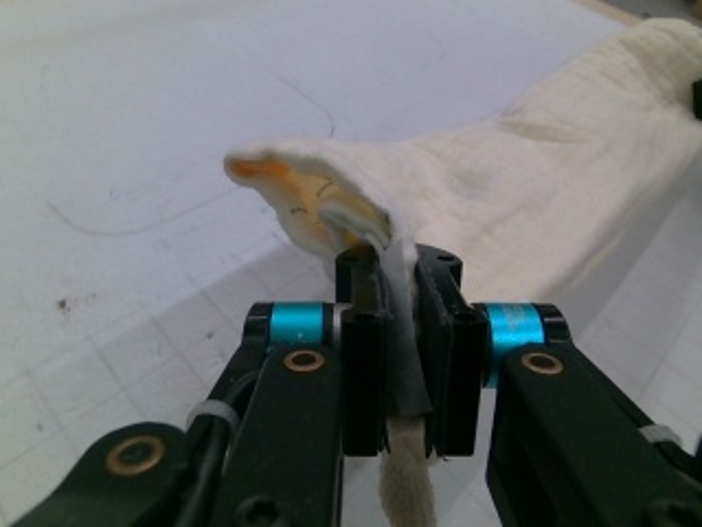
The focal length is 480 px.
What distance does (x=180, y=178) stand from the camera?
0.694 ft

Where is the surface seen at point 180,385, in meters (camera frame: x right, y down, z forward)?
(-0.054, 0.039, 0.150)

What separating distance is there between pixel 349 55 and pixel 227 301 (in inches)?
8.23

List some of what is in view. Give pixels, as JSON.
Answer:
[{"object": "fabric", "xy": [542, 178]}]

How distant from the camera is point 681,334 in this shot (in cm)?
19.7

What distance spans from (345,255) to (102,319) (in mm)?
100

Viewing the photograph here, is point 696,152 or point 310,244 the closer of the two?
point 310,244

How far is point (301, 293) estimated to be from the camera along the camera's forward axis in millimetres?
180

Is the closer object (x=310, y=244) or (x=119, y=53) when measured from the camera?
(x=310, y=244)

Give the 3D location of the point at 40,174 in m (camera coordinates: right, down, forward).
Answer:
(-0.133, -0.038, 0.201)

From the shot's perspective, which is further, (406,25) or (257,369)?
(406,25)

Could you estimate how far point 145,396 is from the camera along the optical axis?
146 millimetres

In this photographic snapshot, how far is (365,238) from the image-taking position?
0.122 meters

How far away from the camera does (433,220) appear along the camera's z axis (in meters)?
0.166

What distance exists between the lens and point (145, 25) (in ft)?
0.982

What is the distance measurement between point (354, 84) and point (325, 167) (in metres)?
0.189

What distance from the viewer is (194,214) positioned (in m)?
0.199
